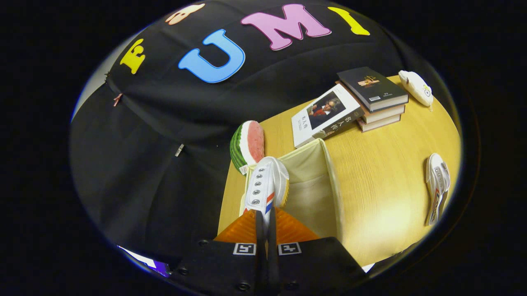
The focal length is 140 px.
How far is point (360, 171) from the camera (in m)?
0.310
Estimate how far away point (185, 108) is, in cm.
68.1
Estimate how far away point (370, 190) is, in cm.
26.3
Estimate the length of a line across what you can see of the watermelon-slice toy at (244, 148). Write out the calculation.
Physical size: about 13.6 cm
Opposite edges: (230, 148), (264, 148)
Apparent size = 264 - 230 = 34 px
